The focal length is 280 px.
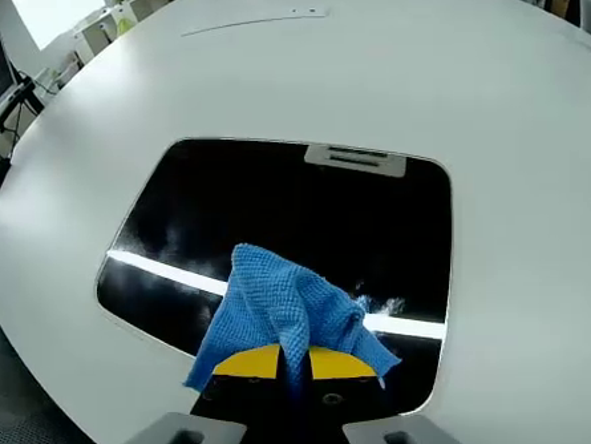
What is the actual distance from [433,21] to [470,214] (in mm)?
380

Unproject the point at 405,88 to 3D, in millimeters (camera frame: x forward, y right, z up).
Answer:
(232, 107, 127)

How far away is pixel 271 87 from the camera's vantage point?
0.859 ft

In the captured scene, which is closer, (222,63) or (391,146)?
(391,146)

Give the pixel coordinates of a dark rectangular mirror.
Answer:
(290, 231)

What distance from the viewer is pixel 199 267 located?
6.42 inches

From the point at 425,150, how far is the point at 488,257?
0.090 meters

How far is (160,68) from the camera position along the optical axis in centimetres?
36.4

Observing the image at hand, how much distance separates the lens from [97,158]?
262 millimetres

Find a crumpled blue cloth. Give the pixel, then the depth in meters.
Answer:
(287, 311), 0.106 meters

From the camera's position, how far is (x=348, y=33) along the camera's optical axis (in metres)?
0.316

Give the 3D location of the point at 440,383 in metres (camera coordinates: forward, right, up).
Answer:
(0.111, 0.075, -0.081)

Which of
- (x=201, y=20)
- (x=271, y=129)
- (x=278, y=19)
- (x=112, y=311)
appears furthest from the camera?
(x=201, y=20)

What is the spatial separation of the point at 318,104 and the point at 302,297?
0.183 meters

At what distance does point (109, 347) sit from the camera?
14.7 cm

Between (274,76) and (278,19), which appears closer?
(274,76)

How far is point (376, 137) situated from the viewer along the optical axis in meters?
0.202

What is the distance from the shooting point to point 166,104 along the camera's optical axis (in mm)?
287

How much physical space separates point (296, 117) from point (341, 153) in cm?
6.3
